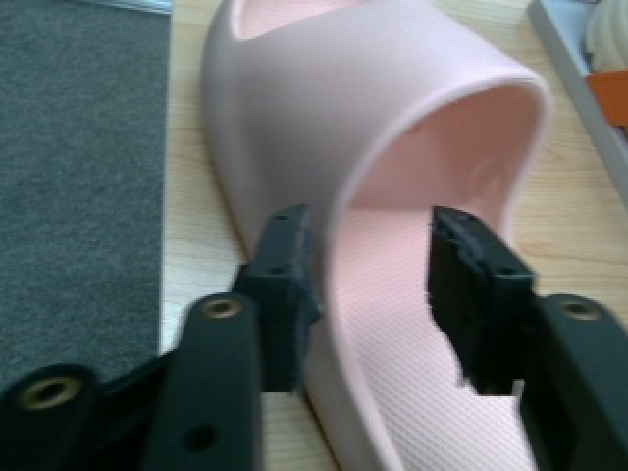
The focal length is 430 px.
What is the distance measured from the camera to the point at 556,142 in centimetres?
24.3

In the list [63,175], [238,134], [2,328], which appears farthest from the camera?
[63,175]

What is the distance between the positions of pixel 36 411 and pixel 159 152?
3.045 ft

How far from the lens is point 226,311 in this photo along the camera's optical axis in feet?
0.240

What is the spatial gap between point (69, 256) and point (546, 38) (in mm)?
799

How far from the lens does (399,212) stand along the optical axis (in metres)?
0.181

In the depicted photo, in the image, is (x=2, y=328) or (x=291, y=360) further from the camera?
(x=2, y=328)

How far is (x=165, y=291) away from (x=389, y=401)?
3.32 inches

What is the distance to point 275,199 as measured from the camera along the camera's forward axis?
0.442 feet

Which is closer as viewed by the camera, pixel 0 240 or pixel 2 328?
pixel 2 328

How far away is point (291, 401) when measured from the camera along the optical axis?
144mm

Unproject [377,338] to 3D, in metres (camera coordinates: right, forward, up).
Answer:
(0.023, 0.152, -0.037)

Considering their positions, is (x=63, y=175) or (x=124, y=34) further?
(x=124, y=34)

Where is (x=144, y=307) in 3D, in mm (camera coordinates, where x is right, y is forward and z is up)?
(-306, 776, -130)

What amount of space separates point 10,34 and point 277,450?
3.774ft

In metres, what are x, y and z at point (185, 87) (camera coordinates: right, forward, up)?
(-0.056, 0.187, 0.065)

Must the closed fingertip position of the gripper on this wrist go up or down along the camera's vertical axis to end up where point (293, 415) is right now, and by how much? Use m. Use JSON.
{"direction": "down", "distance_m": 0.054}

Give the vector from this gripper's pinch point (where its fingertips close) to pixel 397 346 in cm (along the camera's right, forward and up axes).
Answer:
(1.6, 4.0, -3.4)

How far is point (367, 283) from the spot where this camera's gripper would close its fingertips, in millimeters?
55

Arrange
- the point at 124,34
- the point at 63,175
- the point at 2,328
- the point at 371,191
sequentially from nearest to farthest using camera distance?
1. the point at 371,191
2. the point at 2,328
3. the point at 63,175
4. the point at 124,34

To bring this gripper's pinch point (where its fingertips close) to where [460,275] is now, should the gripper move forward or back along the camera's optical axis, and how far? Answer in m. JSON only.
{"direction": "back", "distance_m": 0.026}

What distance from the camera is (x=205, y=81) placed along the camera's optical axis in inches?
7.04

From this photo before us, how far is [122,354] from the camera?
73.5cm

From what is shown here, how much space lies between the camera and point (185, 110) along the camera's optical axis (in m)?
0.182

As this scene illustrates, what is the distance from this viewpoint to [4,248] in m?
0.758

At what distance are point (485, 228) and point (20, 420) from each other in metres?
0.087

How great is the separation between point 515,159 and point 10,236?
86.7cm
